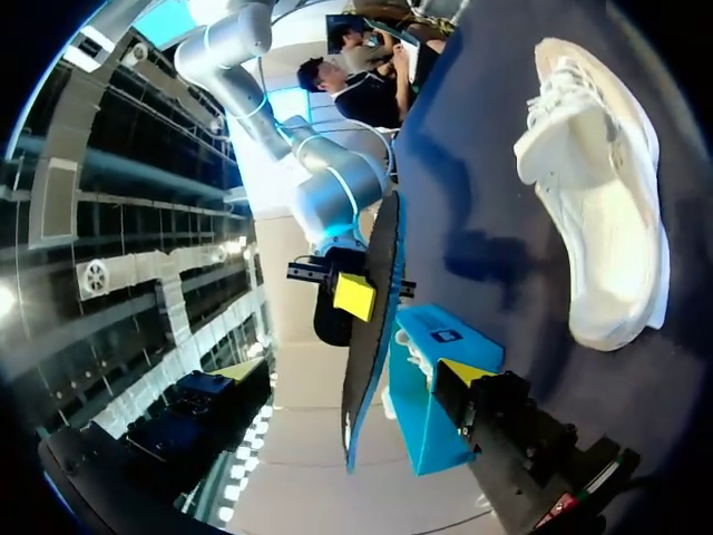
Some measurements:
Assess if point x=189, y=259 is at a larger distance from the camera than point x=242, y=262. Nope
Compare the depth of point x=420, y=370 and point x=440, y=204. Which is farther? Point x=420, y=370
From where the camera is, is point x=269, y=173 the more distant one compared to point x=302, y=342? Nope
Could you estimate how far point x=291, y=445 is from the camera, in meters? 1.65 m
